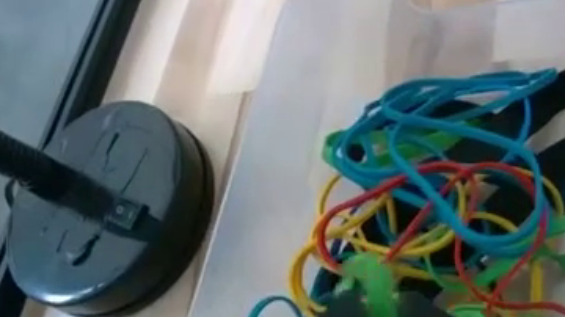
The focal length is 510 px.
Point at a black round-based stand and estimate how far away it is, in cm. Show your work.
Position in the image: (94, 265)
Edges: (55, 306), (170, 119)
Size in the image = sqrt((170 - 55)**2 + (306 - 119)**2) = 220 px
Real size ~ 11.5 cm
Distance from the camera = focal length * real size / size in the image = 510 * 11.5 / 220 = 26.7 cm
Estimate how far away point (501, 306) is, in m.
0.166
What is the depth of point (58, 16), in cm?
225.4
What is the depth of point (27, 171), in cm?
27.7
